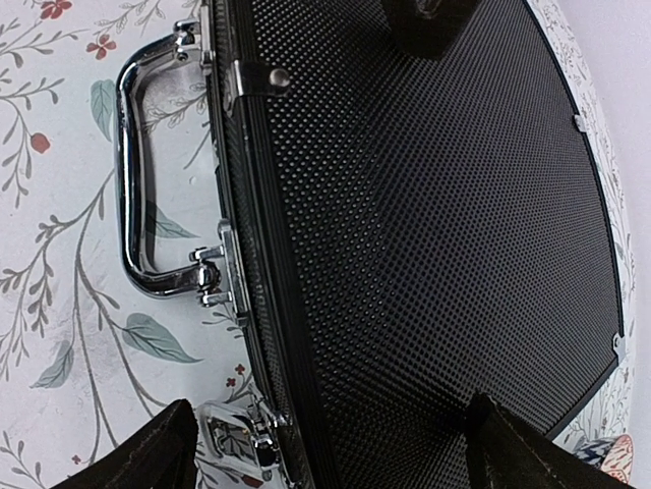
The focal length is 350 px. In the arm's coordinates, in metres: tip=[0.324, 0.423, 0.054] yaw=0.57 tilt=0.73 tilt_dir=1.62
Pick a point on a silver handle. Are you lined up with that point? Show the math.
Silver handle: at (138, 173)
Where the gripper would land if lowered straight down: (331, 420)
Error right in the image ~ -0.061 m
Error up in the image ~ 0.082 m
Image right, in the arm's axes = (cos(yaw), sin(yaw)) = (cos(0.57), sin(0.57)) = (0.842, 0.540)
Image up, in the arm's axes = (-sin(yaw), cos(yaw)) = (-0.540, 0.842)
Move = error right * image right + error up * image up = -0.061 * (0.842, 0.540) + 0.082 * (-0.540, 0.842) = (-0.096, 0.036) m
New position = tip + move = (0.324, 0.423) + (-0.096, 0.036) = (0.228, 0.459) m
Length of the move = sqrt((-0.096)**2 + 0.036**2) = 0.103 m
Lined up (within 0.02 m)? 0.103 >= 0.02, so no
